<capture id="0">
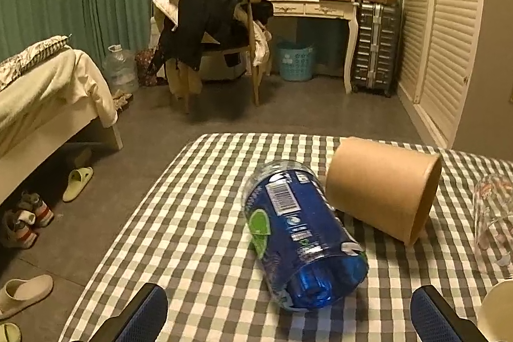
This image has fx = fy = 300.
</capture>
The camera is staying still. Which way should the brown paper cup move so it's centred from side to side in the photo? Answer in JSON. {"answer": "left"}
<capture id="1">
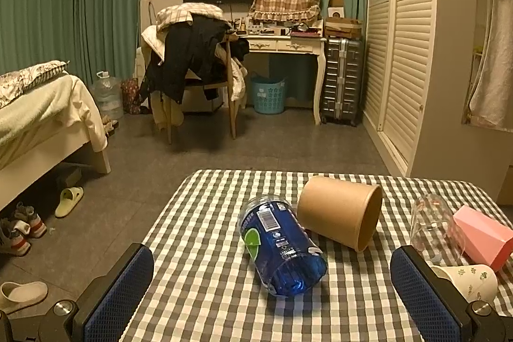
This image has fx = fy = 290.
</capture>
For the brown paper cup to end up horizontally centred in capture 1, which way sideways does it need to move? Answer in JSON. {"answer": "left"}
